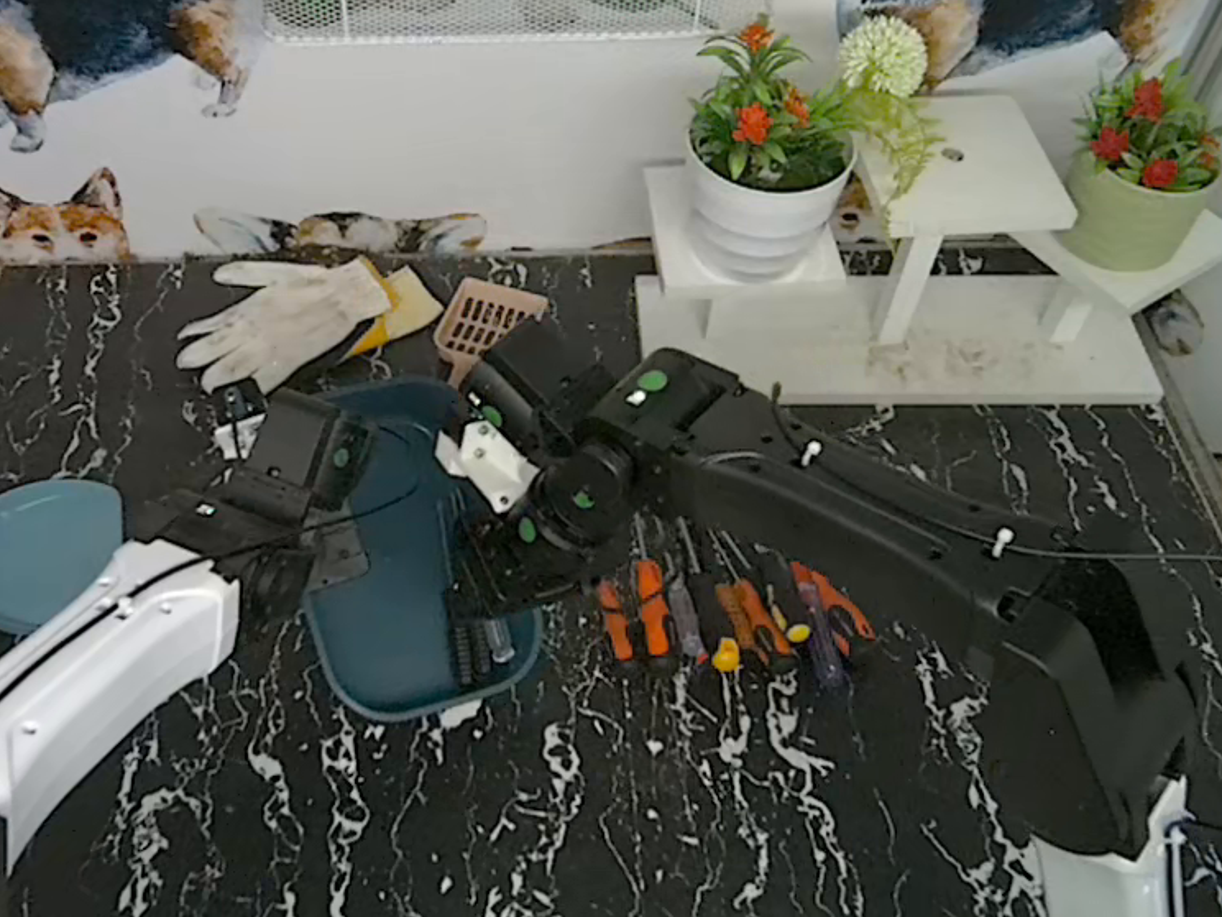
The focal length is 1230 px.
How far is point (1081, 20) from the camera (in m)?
1.091
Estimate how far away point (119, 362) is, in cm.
116.5
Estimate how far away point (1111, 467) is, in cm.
108.1
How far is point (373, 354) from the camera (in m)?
1.163
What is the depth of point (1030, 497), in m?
1.058
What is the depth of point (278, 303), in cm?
118.0
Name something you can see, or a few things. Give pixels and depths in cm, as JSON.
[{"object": "small orange handle screwdriver", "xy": [756, 607], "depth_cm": 96.7}, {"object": "yellow sponge", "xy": [411, 301], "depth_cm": 119.1}, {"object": "blue dustpan scoop", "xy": [4, 556], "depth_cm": 102.9}, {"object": "white pot red flowers", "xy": [769, 156], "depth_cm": 88.9}, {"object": "green pot red flowers", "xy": [1140, 178], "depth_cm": 93.8}]
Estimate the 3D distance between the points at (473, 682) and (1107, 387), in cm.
64.3
